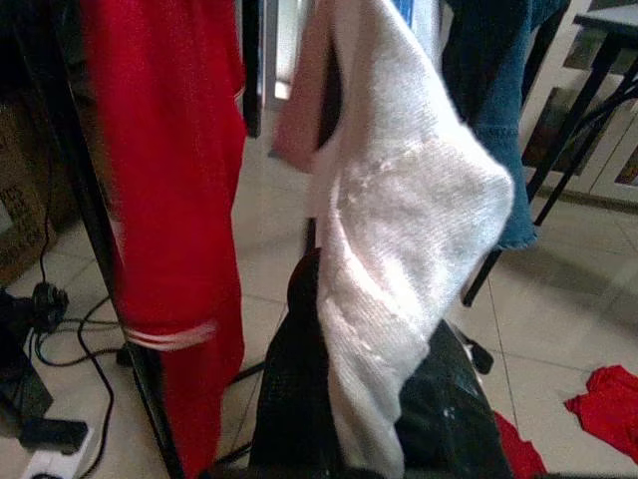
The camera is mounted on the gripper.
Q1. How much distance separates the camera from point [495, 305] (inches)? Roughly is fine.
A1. 42

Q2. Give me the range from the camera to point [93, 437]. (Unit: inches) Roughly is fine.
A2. 28

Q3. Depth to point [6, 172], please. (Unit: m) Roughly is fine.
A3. 0.89

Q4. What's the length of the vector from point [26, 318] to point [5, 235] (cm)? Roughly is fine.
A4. 22

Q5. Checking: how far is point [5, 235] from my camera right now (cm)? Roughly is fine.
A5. 92

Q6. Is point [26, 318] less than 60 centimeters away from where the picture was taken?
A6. nope

